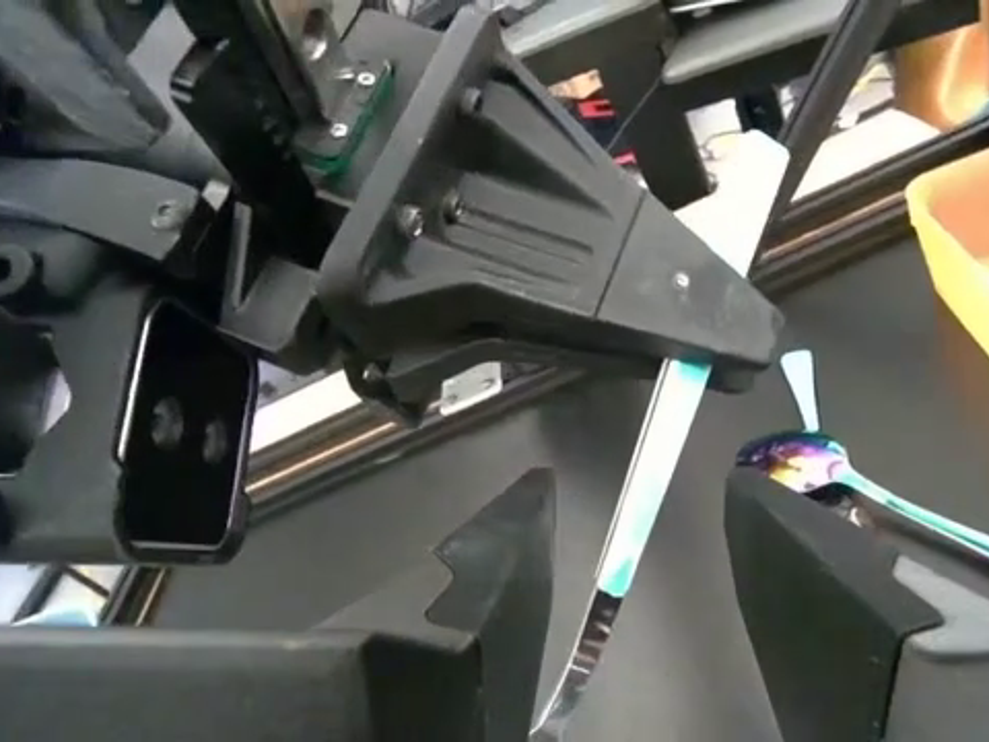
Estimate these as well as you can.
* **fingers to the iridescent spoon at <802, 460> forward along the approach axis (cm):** 19.5
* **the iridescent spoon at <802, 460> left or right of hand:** right
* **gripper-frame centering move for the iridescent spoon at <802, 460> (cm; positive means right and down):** [9.9, 9.4]
